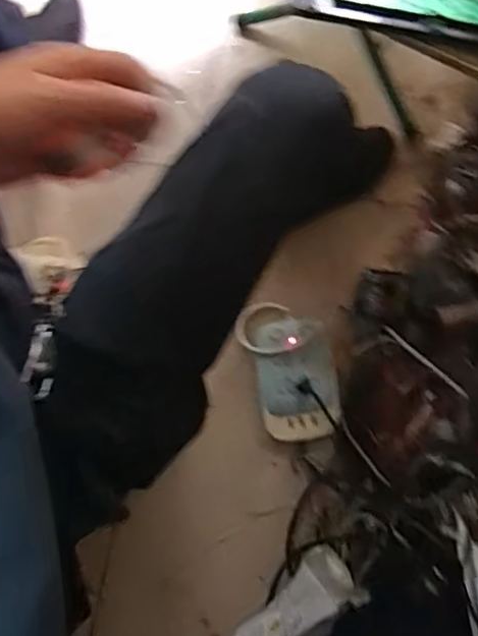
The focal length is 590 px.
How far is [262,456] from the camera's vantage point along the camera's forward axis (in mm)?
985

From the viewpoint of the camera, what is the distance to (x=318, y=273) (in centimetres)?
100.0

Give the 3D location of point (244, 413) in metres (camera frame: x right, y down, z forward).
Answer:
(0.012, 0.141, 0.992)

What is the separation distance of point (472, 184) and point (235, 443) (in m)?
0.550

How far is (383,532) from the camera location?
924mm

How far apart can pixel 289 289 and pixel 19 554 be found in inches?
27.52

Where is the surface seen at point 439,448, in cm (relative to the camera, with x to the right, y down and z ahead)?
(28.7, 17.7, 87.9)

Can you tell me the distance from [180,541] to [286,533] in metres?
0.159

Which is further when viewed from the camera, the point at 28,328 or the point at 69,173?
the point at 28,328

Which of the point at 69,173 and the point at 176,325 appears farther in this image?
the point at 176,325

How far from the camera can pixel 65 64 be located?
34.9cm

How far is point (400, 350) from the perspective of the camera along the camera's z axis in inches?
36.64

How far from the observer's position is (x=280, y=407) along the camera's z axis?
97.9cm

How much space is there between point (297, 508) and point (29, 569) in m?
0.674

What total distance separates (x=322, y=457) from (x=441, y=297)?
0.303 metres

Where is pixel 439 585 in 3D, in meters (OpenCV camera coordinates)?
(0.275, 0.350, 0.876)

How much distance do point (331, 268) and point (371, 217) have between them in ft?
0.373

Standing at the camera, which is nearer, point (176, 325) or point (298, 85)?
point (298, 85)

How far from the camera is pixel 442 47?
53.1cm

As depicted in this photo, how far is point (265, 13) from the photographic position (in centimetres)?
97.7

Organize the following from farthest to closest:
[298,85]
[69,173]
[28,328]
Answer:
1. [28,328]
2. [298,85]
3. [69,173]

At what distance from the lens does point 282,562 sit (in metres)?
0.977

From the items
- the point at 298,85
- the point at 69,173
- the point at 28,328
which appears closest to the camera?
the point at 69,173
